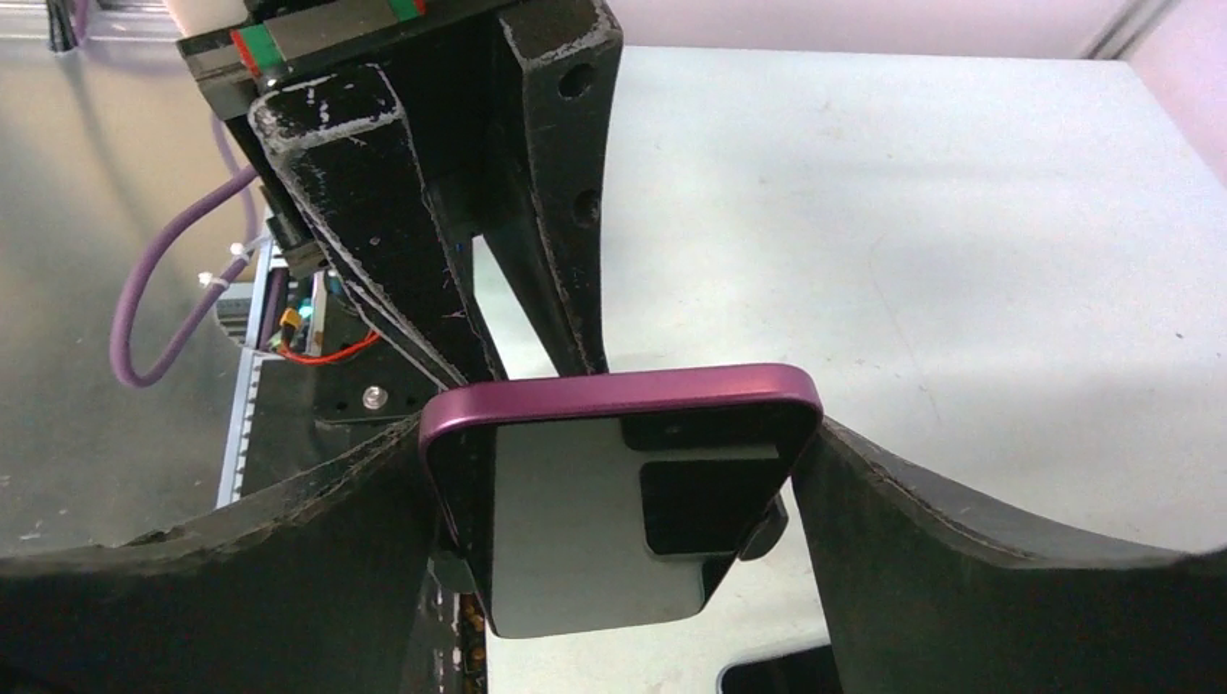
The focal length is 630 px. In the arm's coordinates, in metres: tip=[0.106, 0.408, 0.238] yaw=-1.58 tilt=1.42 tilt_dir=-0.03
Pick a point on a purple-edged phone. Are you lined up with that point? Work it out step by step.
Purple-edged phone: pixel (611, 473)
Where the gripper would land if lowered vertically: (572, 590)
Error right in the image ≈ -0.004 m
Error up in the image ≈ -0.022 m (measured parallel to the ground, though from here the point appears above the landing spot)
Image right, in the arm's axes = (cos(yaw), sin(yaw)) = (cos(-1.58), sin(-1.58)) = (-0.009, -1.000)
Image up, in the arm's axes = (-sin(yaw), cos(yaw)) = (1.000, -0.009)
Move = error right × image right + error up × image up = -0.004 × (-0.009, -1.000) + (-0.022) × (1.000, -0.009) = (-0.022, 0.004) m
Target = tip + move = (0.106, 0.408) + (-0.022, 0.004) = (0.084, 0.412) m
Distance to move = √((-0.022)² + 0.004²) = 0.022 m
Lined up (within 0.02 m)? 0.022 ≥ 0.02, so no
